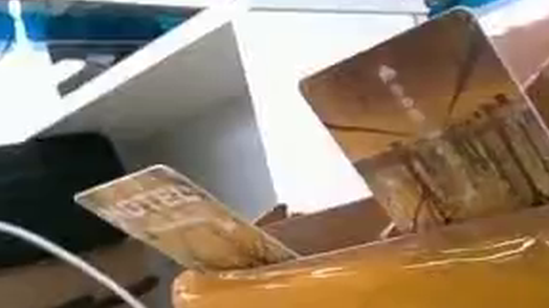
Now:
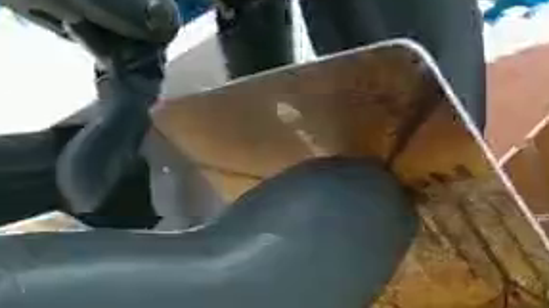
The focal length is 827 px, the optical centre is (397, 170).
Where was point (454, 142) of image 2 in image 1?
[495, 77]
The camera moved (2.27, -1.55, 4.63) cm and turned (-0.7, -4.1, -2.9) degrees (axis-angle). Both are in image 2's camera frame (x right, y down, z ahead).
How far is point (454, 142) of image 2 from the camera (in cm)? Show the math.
In image 1: (495, 77)
Lens distortion: small
Without the rotation = (495, 77) rotated by (0.7, 4.1, 2.9) degrees = (561, 72)
Shift in x = 561 - 454 = 107 px
Pixels from centre = 561 - 397 = 164 px
Depth = (focal length × move right - pixels from centre × move ahead) / shift = (827 × 2.27 - 164 × 4.63) / 107 = (1877.29 - 759.32) / 107 = 1117.97 / 107 = 10.4 cm
